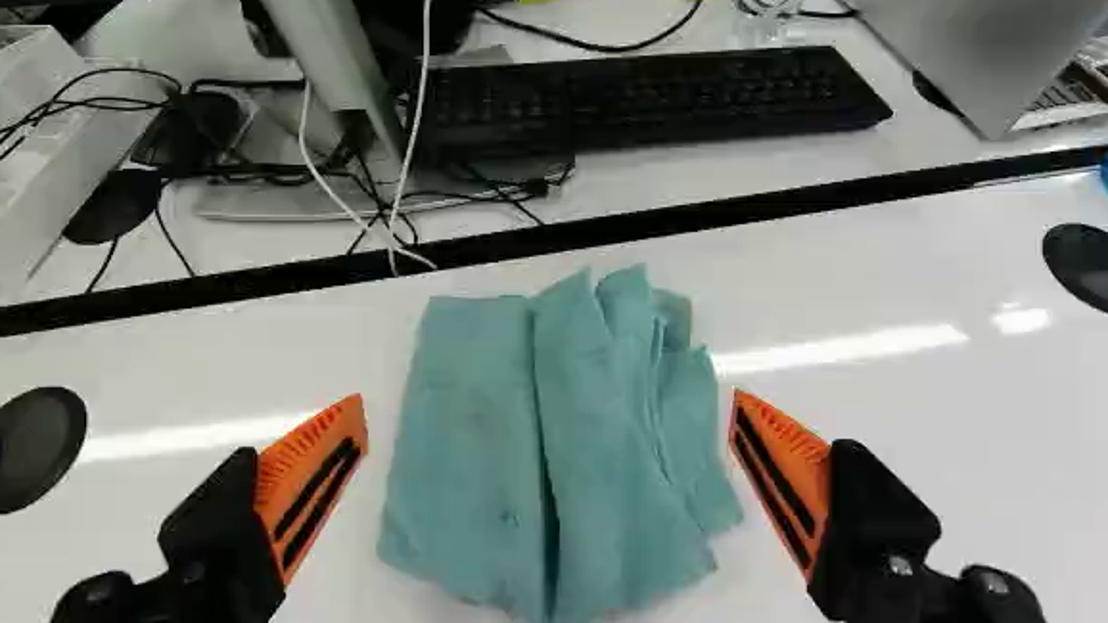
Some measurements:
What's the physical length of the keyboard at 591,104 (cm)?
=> 41.2 centimeters
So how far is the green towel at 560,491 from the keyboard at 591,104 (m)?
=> 0.325 meters
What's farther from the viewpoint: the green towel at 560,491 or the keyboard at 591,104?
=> The keyboard
